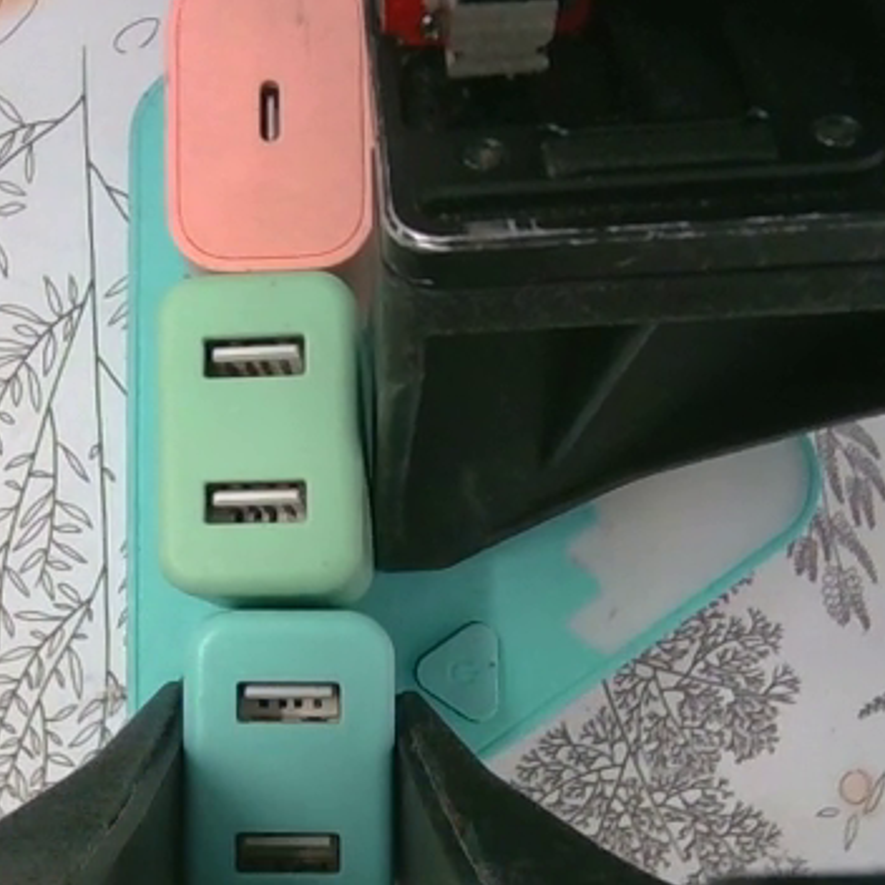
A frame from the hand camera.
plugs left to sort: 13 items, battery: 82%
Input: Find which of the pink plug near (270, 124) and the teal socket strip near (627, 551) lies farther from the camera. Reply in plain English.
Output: My answer is the teal socket strip.
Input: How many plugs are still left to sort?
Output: 13 items
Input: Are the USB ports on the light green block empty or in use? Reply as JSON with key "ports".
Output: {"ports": "empty"}
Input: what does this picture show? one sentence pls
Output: A close-up of a gripper at a teal USB plug, with a green and a pink one in line beyond it and a large black object alongside.
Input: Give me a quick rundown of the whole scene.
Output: Three plug-like USB blocks, pink, light green and teal, are lined up on a flat teal object next to a bulky black piece. Dark gripper fingers are on either side of the teal block. Everything sits on a white surface printed with leafy plant drawings.
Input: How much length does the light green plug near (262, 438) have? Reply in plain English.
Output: I'd guess 4.0 centimeters.
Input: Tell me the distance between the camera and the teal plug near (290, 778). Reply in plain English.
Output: It's about 11.8 centimeters away.
